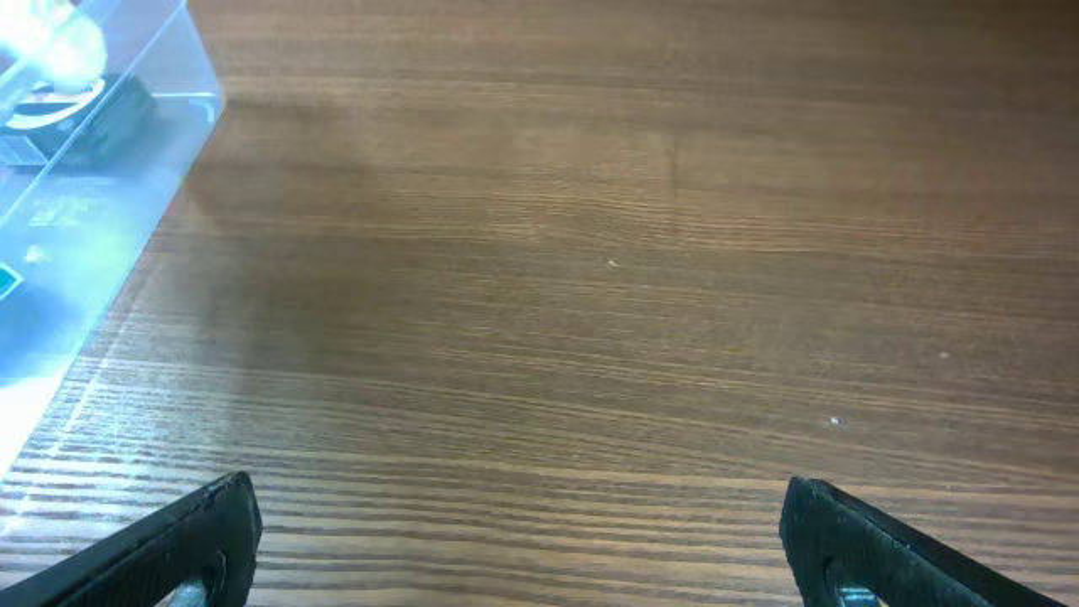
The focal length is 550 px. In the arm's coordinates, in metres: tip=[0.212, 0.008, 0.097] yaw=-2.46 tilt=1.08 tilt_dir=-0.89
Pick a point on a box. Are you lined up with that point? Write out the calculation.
Box: at (110, 91)
Where the gripper would land if lowered vertically: (531, 606)
Offset right in the picture: about -0.199 m
Offset up in the picture: about 0.198 m
Picture right, in the arm's axes = (cos(yaw), sin(yaw)) = (cos(-2.46), sin(-2.46)) = (-0.777, -0.630)
Picture up, in the arm's axes = (-sin(yaw), cos(yaw)) = (0.630, -0.777)
Move = offset right * picture right + offset up * picture up = -0.199 * (-0.777, -0.630) + 0.198 * (0.630, -0.777) = (0.279, -0.028) m
New position = tip + move = (0.212, 0.008) + (0.279, -0.028) = (0.491, -0.020) m
Length of the move = sqrt(0.279^2 + (-0.028)^2) = 0.280 m
Lined up (within 0.02 m)? 0.280 >= 0.02, so no
